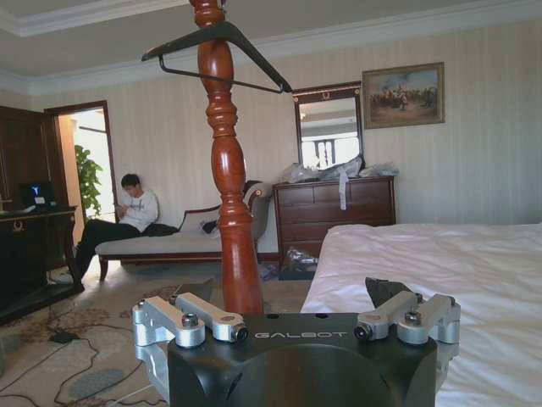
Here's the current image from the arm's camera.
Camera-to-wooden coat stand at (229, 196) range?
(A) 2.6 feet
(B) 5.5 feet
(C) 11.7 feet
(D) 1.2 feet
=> A
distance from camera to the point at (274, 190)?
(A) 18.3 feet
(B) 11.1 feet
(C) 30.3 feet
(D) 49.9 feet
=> B
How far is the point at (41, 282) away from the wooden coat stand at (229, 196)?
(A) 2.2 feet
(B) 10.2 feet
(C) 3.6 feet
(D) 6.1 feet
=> B
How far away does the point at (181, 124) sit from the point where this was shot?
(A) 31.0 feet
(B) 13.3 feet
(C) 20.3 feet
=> B
